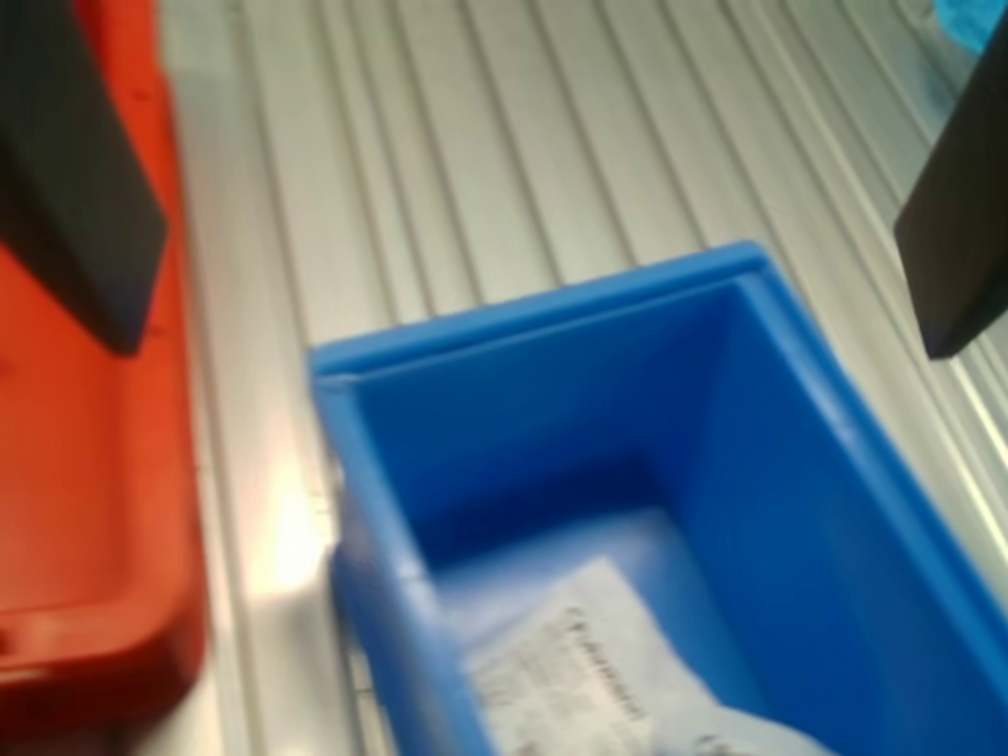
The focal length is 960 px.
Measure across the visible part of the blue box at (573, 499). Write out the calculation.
Physical size ≈ 16.1 cm
Edge pixels: (347, 499), (925, 499)
Size in pixels = 925 - 347 = 578 px
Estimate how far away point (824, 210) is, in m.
0.499
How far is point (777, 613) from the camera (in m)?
0.342
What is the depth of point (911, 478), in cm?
27.4
